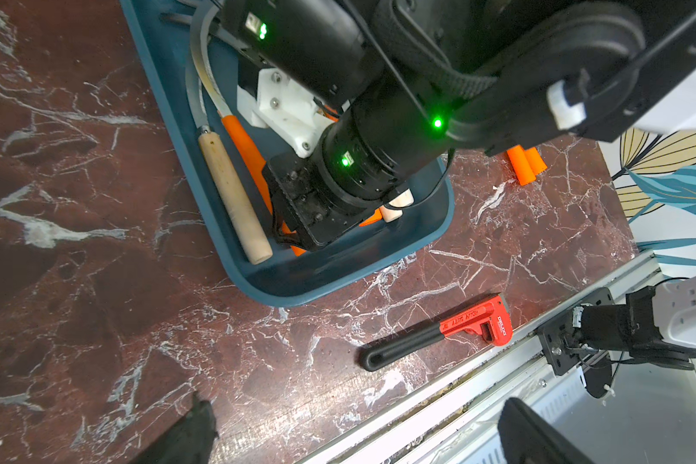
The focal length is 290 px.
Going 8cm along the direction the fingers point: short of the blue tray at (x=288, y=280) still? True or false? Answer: True.
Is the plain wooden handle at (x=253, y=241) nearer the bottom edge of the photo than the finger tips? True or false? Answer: False.
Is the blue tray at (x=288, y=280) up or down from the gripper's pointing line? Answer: Down.
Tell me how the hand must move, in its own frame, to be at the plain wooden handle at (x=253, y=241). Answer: 9.7cm to the left, 3.0cm down, 18.3cm forward.
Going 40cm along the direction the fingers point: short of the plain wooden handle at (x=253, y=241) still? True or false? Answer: False.
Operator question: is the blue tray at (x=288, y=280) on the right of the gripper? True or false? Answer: False.
